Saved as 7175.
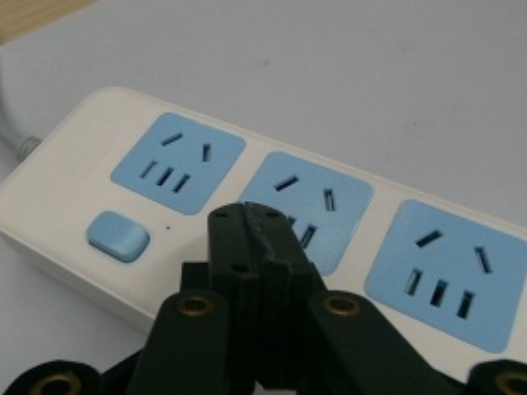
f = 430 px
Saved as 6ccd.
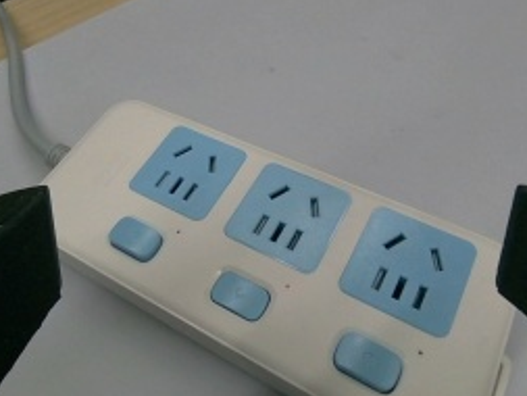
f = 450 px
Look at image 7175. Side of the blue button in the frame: left.
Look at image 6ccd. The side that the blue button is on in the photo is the right.
